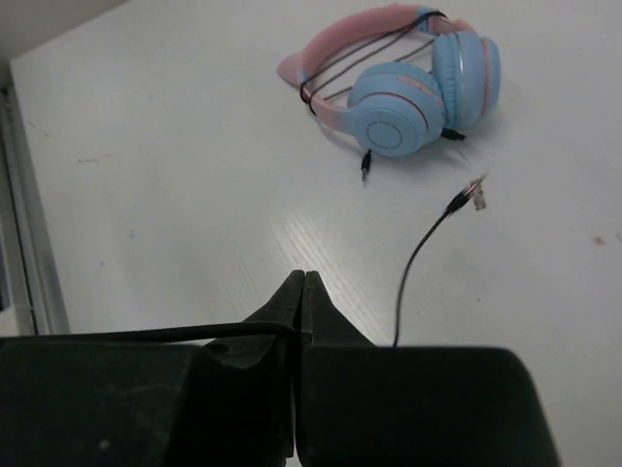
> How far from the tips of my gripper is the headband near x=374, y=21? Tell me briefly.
The fingertips are 38.6 cm from the headband near x=374, y=21.
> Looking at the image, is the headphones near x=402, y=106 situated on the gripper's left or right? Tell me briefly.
Should be right.
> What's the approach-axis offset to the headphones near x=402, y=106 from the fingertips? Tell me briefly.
19.6 cm along the approach axis.
